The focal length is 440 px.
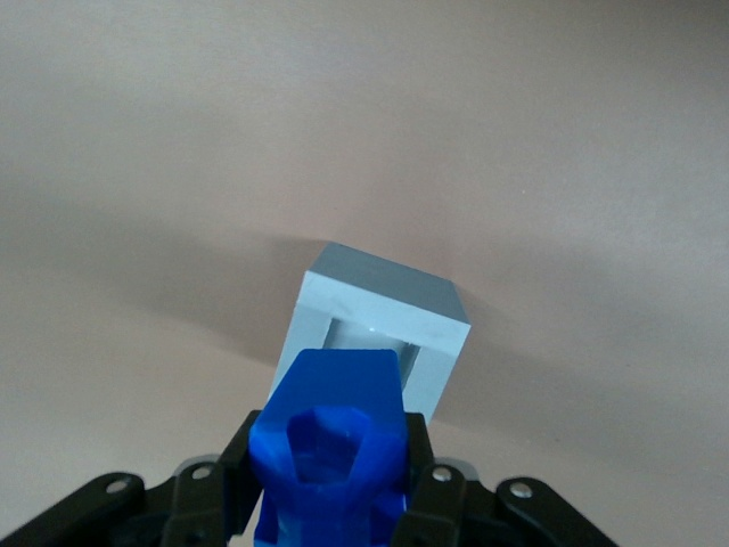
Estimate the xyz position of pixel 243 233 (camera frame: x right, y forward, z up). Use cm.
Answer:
(-8.6, 29.7, 2.8)

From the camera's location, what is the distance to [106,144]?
286 millimetres

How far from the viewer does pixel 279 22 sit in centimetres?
26.2

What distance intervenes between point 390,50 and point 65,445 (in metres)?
0.38

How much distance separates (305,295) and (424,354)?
69 mm

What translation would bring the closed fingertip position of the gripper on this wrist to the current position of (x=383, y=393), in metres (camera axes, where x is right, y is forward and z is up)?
(0.015, 0.003, 0.010)

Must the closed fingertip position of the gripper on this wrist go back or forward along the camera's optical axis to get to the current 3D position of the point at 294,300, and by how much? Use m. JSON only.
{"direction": "forward", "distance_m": 0.154}

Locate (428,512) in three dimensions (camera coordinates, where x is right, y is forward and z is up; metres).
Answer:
(0.012, 0.089, -0.048)

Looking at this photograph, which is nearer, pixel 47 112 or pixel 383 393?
pixel 383 393

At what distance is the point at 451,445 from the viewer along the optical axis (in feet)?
1.10

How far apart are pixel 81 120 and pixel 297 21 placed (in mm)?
154

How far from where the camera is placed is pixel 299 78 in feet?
0.89

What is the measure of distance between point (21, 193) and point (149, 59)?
130mm

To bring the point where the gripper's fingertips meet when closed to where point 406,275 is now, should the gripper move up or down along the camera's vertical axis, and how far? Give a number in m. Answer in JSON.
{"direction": "up", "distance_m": 0.053}

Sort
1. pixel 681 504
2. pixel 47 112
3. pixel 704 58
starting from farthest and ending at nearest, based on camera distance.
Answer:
pixel 681 504
pixel 47 112
pixel 704 58

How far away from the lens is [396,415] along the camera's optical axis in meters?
0.14

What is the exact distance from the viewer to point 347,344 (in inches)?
9.34

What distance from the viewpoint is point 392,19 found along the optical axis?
0.26 metres

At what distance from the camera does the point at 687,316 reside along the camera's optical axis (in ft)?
0.99

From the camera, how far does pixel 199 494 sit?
97mm

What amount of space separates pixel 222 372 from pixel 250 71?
209 millimetres

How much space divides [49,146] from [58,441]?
0.756 feet

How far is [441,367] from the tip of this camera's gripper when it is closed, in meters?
0.09

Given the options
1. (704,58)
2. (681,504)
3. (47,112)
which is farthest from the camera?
(681,504)

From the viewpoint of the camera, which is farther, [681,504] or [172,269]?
[681,504]

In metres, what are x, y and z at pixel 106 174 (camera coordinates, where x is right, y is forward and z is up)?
(-0.176, 0.291, 0.066)

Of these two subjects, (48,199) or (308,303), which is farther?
(48,199)
